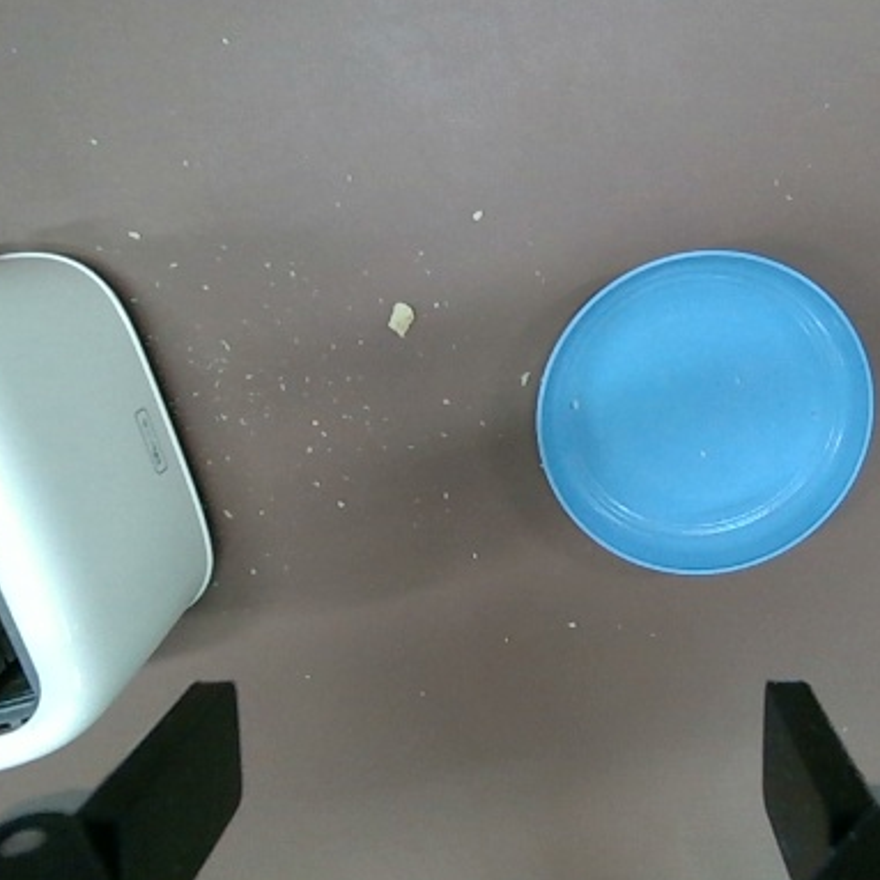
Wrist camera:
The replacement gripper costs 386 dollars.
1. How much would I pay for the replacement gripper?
The replacement gripper costs 386 dollars.
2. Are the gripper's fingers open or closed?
Wide open
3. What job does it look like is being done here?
It may be a breakfast-making or crumb-cleaning task, though nothing is being held yet.
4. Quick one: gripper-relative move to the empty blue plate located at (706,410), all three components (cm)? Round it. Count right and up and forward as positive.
[+10, +0, +38]
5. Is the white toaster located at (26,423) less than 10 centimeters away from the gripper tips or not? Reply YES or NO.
NO.
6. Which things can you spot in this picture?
There is a blue plate, part of a whitish rounded appliance, scattered crumbs and two dark gripper fingers on a brownish surface.
